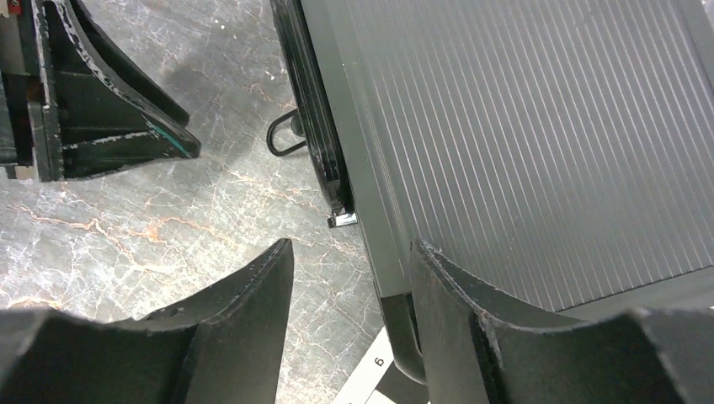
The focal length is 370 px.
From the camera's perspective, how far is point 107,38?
0.210m

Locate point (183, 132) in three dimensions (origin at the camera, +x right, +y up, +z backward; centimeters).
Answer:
(-10.9, 4.5, -23.2)

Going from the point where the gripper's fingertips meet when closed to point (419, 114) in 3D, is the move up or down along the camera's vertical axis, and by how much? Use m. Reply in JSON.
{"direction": "up", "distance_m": 0.060}

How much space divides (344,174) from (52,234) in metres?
0.246

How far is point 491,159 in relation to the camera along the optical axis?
0.583 ft

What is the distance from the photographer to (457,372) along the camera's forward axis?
83 millimetres

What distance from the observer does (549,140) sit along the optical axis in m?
0.179

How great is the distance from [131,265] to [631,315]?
1.014 ft

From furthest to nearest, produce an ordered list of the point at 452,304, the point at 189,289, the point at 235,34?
the point at 235,34, the point at 189,289, the point at 452,304

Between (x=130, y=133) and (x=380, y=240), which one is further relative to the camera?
(x=130, y=133)

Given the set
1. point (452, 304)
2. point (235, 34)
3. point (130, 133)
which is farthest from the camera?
point (235, 34)

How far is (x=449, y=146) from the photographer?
17.8 cm

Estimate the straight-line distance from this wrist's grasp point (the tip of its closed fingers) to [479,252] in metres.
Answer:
0.065

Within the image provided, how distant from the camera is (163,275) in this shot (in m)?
0.271

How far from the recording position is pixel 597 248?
172 mm

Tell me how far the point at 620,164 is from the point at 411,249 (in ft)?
0.381

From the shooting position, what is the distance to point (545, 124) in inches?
7.09

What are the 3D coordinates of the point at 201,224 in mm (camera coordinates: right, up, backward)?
(-116, -16, -275)

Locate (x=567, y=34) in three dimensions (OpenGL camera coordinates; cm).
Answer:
(10.9, 8.7, -18.6)

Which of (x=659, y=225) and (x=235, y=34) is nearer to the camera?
(x=659, y=225)

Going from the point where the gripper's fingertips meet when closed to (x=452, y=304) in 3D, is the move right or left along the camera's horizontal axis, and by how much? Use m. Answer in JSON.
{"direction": "right", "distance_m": 0.025}

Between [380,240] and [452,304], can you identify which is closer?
[452,304]

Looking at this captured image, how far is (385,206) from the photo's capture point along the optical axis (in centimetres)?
17.4

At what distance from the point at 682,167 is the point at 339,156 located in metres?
0.169

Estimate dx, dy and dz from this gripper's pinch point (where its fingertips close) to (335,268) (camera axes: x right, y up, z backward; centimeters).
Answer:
(-1.3, -3.2, -12.1)

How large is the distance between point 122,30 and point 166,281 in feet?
0.678

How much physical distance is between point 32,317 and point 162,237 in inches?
10.55
